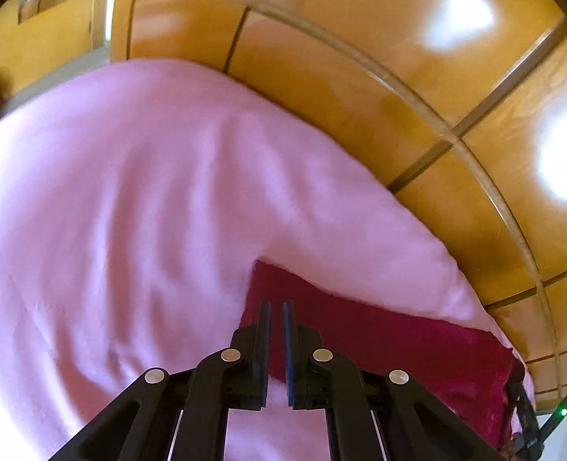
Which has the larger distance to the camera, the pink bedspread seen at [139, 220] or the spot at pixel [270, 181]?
The spot at pixel [270, 181]

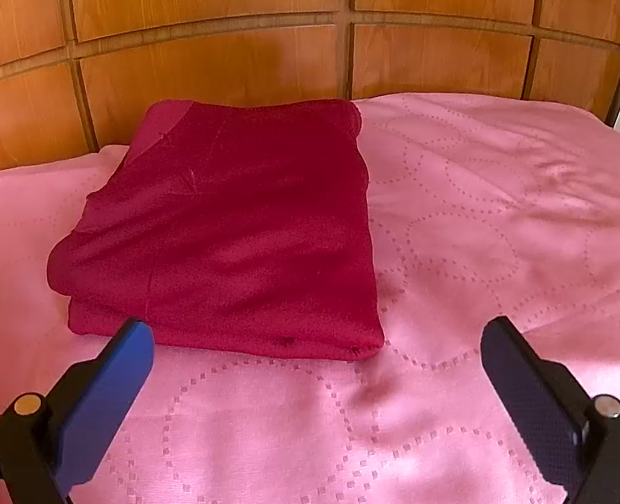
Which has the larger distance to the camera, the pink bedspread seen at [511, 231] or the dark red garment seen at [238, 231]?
The pink bedspread

